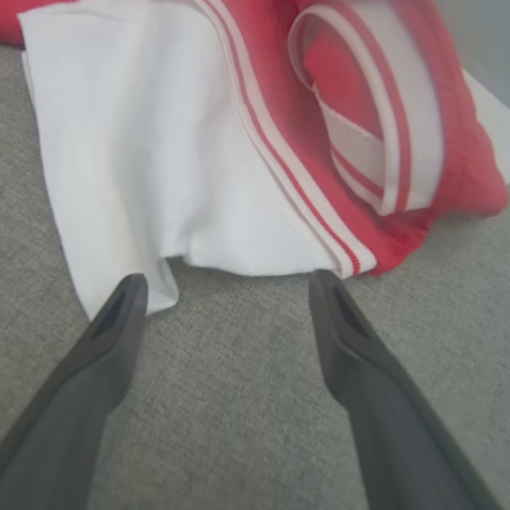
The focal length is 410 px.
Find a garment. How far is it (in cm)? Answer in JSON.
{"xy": [264, 138], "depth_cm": 13.9}
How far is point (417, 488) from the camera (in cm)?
5.6
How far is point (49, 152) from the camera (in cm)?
12.8
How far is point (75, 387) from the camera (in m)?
0.069
